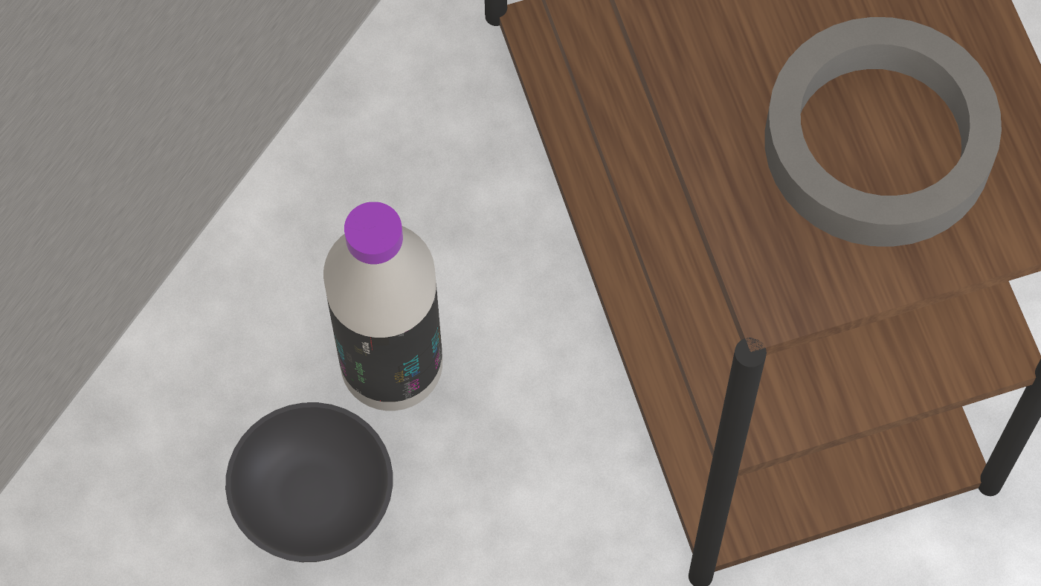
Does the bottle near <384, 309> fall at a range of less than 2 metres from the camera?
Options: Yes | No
Yes

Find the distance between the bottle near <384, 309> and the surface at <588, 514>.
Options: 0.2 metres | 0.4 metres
0.2 metres

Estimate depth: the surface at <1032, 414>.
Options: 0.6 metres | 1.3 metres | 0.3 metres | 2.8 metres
1.3 metres

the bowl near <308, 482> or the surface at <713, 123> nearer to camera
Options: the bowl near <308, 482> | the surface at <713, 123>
the surface at <713, 123>

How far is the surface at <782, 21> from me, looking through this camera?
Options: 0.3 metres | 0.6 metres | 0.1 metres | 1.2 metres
1.2 metres

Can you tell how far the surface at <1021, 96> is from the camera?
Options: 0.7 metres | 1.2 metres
1.2 metres

